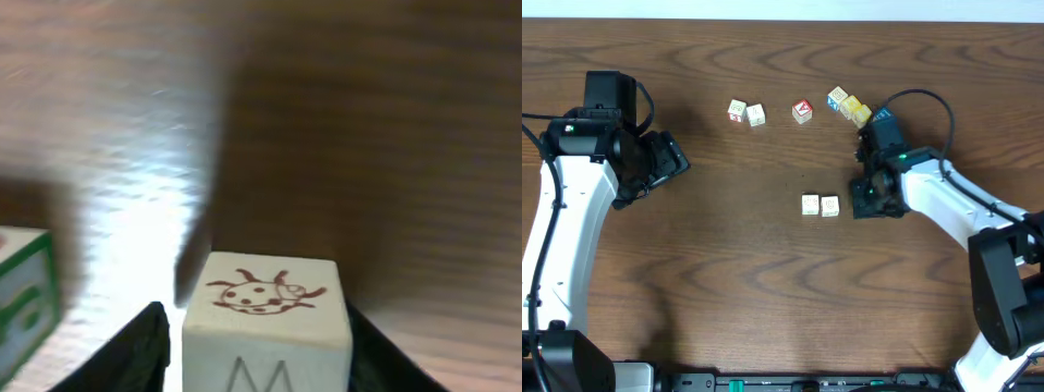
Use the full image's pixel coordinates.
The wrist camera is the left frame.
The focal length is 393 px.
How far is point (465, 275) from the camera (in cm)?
9.3
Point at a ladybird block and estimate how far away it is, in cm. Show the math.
Position in the image: (264, 324)
Endpoints: (183, 330), (350, 330)
Size in pixels = 350 - 183 = 167 px
Physical size ~ 3.1 cm
Depth = focal length * physical size / size in pixels = 393 * 3.1 / 167 = 7.3 cm
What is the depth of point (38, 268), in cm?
9.7
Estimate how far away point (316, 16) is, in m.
0.080
